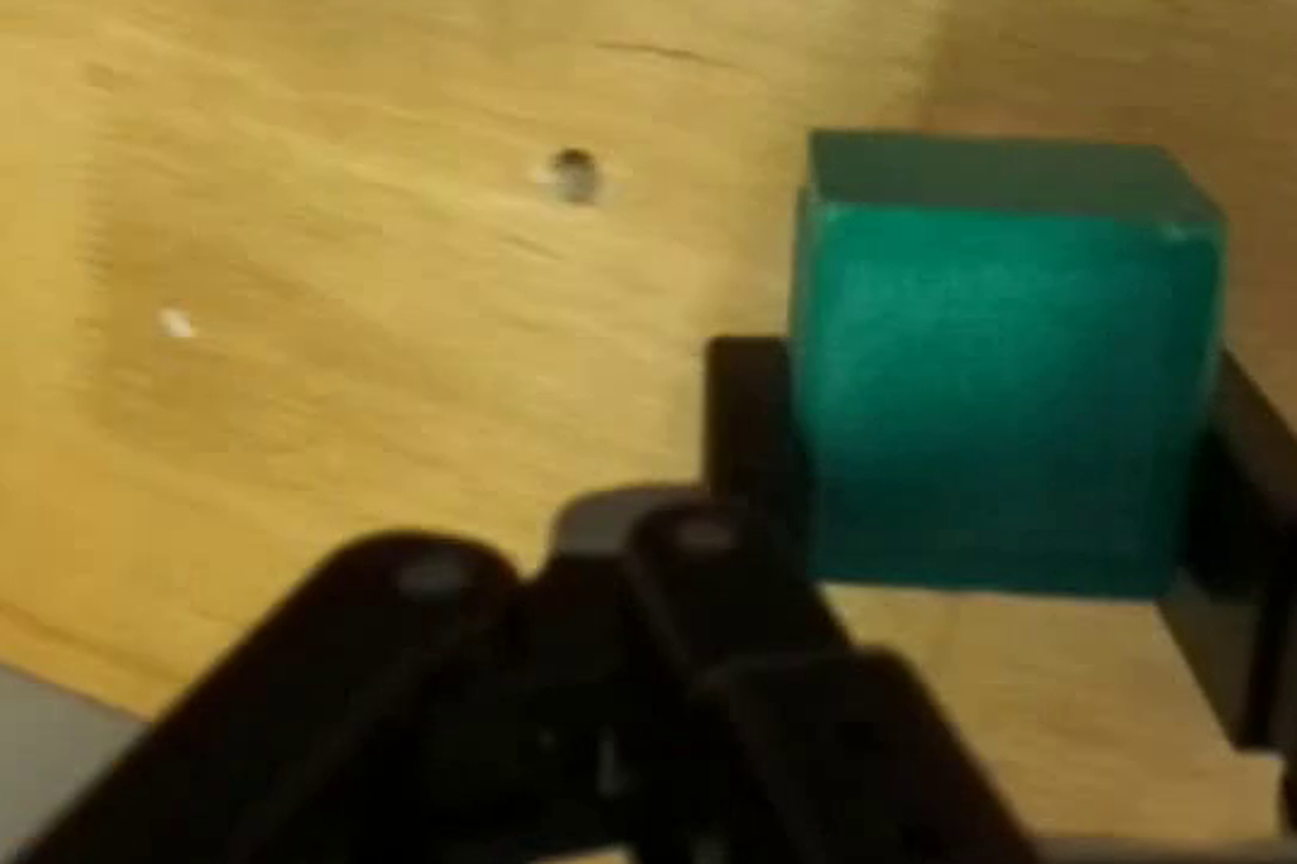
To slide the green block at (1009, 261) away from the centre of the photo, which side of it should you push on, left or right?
left
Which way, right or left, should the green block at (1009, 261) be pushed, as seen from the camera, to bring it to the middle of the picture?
left
